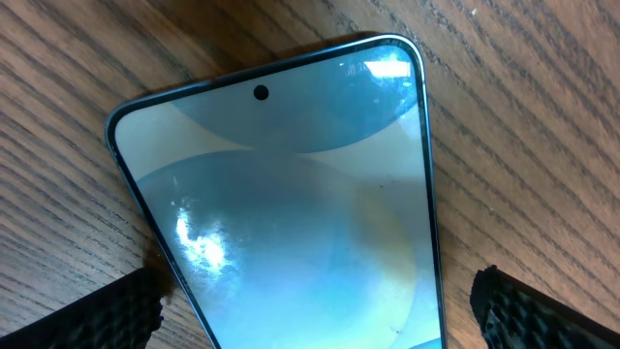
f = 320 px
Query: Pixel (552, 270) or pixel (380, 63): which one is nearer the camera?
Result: Pixel (380, 63) is nearer.
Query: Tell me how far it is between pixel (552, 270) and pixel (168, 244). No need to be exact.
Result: I'd say 0.14m.
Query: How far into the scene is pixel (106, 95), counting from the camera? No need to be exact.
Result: Somewhere near 0.08m.
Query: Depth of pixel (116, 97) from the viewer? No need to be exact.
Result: The depth is 0.08m.
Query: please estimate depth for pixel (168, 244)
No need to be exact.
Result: About 0.09m.
